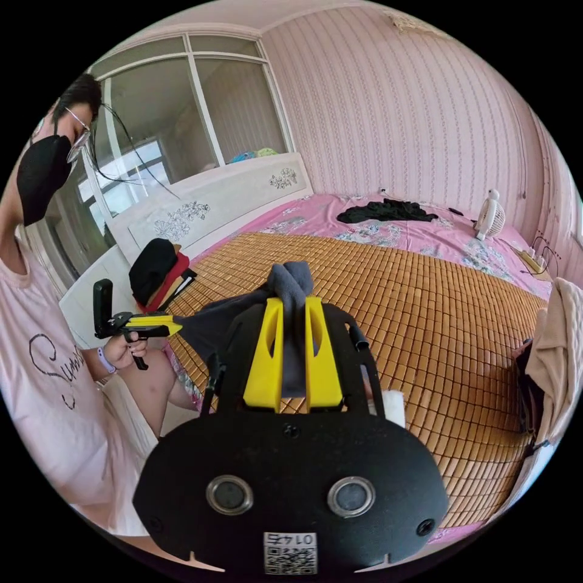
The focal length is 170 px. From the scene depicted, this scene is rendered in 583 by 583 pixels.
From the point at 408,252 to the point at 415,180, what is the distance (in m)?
1.281

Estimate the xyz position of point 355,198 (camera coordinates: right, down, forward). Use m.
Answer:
(0.653, -1.001, 1.486)

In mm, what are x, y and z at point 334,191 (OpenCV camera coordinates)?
(522, -1276, 1794)

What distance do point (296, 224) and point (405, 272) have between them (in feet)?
2.855

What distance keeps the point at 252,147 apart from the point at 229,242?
4.003 feet

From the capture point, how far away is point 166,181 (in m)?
0.858

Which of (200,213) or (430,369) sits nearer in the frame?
(430,369)

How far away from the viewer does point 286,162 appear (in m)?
1.548

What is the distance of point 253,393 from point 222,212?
4.887 feet

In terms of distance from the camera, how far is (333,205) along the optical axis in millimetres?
1390

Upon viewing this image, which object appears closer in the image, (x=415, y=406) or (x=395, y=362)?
(x=415, y=406)

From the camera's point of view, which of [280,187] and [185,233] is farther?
[280,187]

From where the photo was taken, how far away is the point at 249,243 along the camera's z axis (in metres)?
1.113

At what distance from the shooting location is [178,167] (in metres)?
0.953

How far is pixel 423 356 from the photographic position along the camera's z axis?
0.334m

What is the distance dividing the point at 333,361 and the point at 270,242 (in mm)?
1057

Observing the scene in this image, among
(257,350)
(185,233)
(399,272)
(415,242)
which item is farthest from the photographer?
(185,233)

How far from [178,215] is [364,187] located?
1.837m

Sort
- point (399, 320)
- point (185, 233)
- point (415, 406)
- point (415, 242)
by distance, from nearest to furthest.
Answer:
point (415, 406) → point (399, 320) → point (415, 242) → point (185, 233)

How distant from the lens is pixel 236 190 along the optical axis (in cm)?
126.4

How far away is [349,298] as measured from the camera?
544 mm

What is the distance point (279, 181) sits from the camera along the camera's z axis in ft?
5.061

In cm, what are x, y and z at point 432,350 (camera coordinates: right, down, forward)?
(36.3, 13.8, 33.5)
